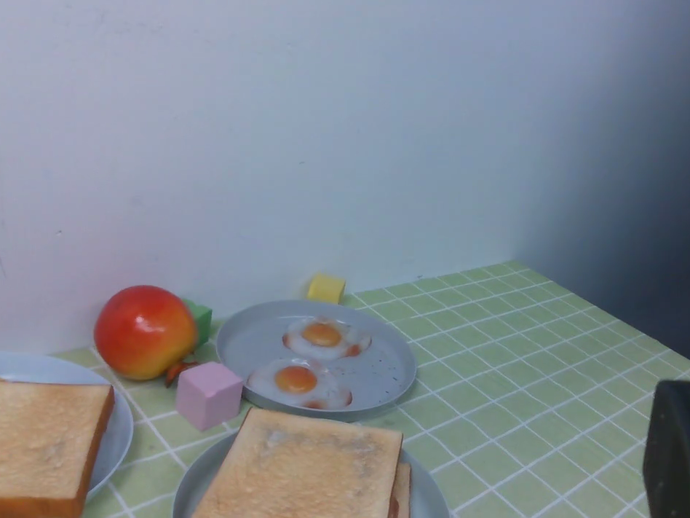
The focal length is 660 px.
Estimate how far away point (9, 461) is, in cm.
39.0
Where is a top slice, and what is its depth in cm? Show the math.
Location: (309, 465)
Edge pixels: (223, 462), (397, 462)
Apparent size = 397 - 223 = 174 px
Actual size ≈ 11.8 cm
Depth = focal length * actual size / apparent size = 660 * 11.8 / 174 = 44.8 cm
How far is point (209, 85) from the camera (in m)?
0.571
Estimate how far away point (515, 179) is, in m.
0.949
